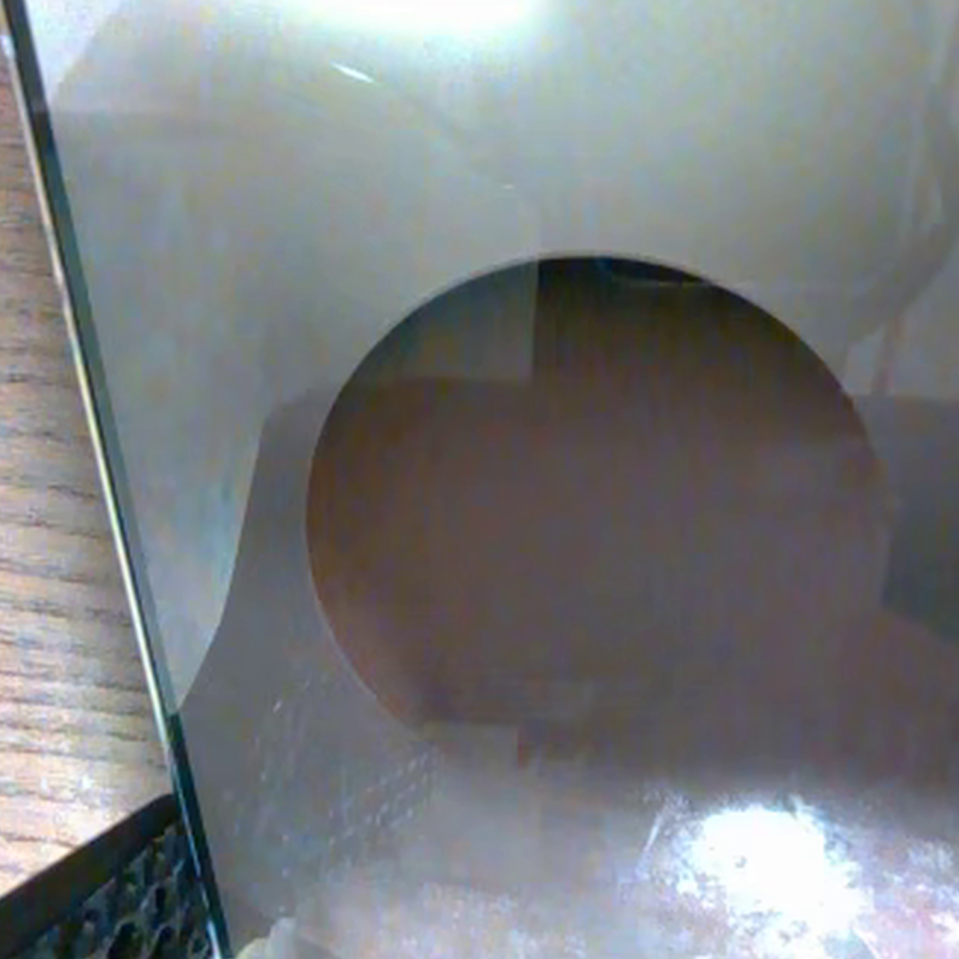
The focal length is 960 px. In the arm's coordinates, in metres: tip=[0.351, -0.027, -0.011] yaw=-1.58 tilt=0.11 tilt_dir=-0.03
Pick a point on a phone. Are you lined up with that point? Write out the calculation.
Phone: at (601, 295)
Going straight down, the gripper lands at: (610, 856)
Gap right in the image ≈ -0.001 m
Gap up in the image ≈ 0.055 m
Image right, in the arm's axes = (cos(yaw), sin(yaw)) = (cos(-1.58), sin(-1.58)) = (-0.009, -1.000)
Image up, in the arm's axes = (-sin(yaw), cos(yaw)) = (1.000, -0.009)
Move = gap right × image right + gap up × image up = -0.001 × (-0.009, -1.000) + 0.055 × (1.000, -0.009) = (0.055, 0.001) m
Target = tip + move = (0.351, -0.027) + (0.055, 0.001) = (0.406, -0.026) m
Distance to move = √(0.055² + 0.001²) = 0.055 m
Lined up (within 0.02 m)? 0.055 ≥ 0.02, so no
